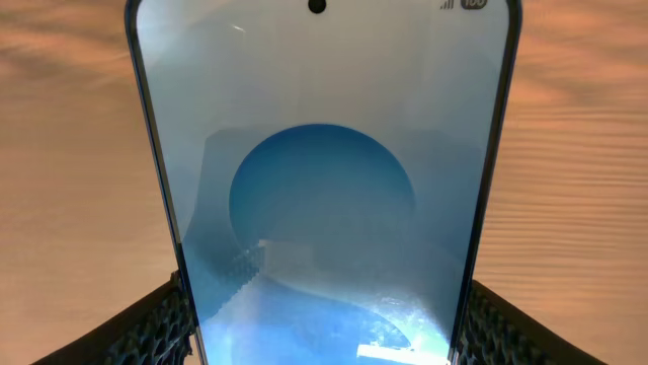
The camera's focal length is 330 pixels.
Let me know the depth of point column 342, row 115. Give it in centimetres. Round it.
About 7 centimetres from the camera.
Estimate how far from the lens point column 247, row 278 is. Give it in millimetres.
Roughly 84 millimetres.
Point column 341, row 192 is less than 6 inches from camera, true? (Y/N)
Y.
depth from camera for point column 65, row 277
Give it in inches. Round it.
Its depth is about 6 inches.
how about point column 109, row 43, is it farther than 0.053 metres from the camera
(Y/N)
Y.
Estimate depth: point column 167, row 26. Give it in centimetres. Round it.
6 centimetres or so.
